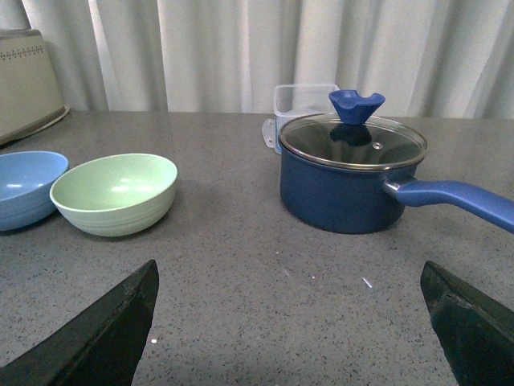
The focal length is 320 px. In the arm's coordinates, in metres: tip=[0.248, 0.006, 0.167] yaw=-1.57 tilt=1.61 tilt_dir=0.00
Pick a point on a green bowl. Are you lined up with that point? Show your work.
Green bowl: pixel (116, 194)
Going straight down, the gripper lands: below the picture
Error right in the picture ≈ -0.197 m
Error up in the picture ≈ 0.295 m
Picture right, in the arm's axes = (cos(yaw), sin(yaw)) = (cos(-1.57), sin(-1.57)) = (0.001, -1.000)
Picture up, in the arm's axes = (-sin(yaw), cos(yaw)) = (1.000, 0.001)
Move = error right × picture right + error up × picture up = -0.197 × (0.001, -1.000) + 0.295 × (1.000, 0.001) = (0.295, 0.197) m
Target = tip + move = (0.248, 0.006) + (0.295, 0.197) = (0.543, 0.203) m
Length of the move = √(0.295² + 0.197²) = 0.355 m
Lined up (within 0.02 m)? 0.355 ≥ 0.02, so no
